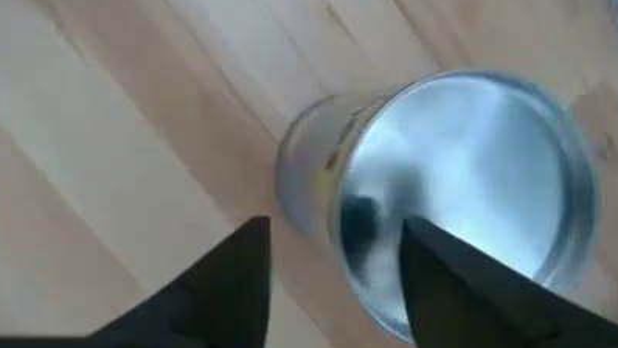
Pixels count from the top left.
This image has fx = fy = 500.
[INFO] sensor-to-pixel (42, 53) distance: 17.8 cm
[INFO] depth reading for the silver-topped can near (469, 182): 11.7 cm
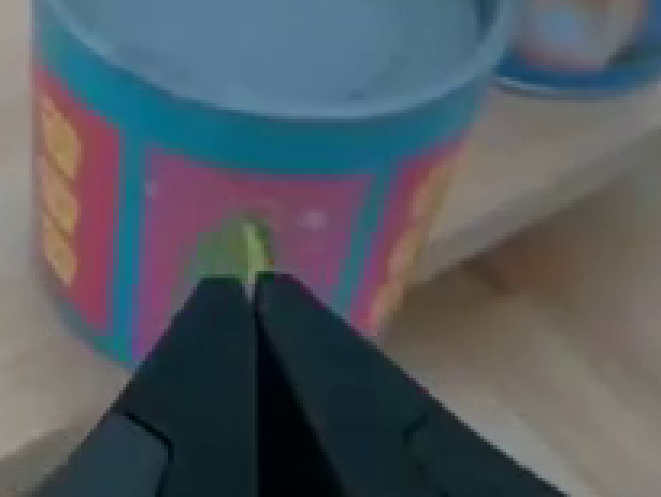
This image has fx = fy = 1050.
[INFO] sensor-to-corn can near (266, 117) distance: 11.9 cm
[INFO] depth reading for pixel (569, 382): 23.1 cm
